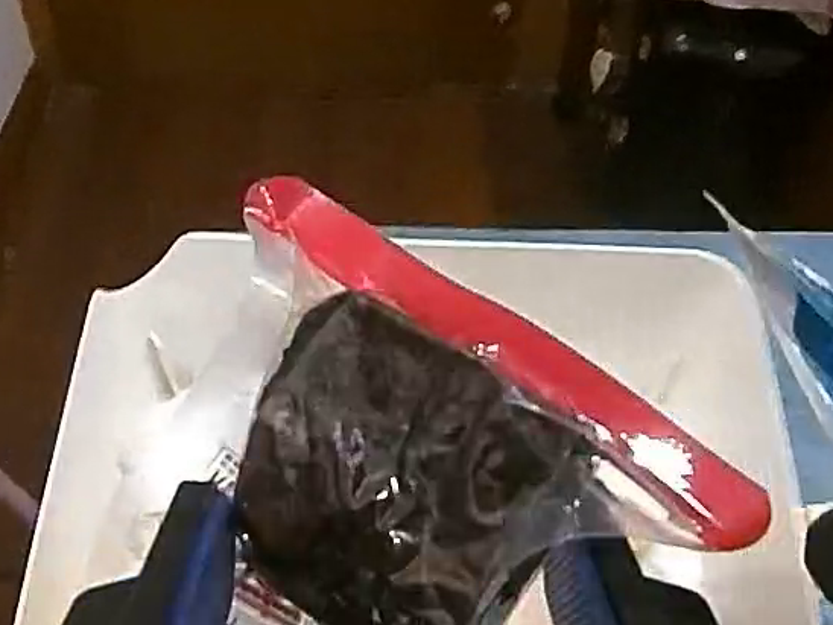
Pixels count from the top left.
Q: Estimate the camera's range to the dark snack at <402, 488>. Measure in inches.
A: 4.1
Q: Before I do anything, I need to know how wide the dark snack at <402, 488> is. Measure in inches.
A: 1.5
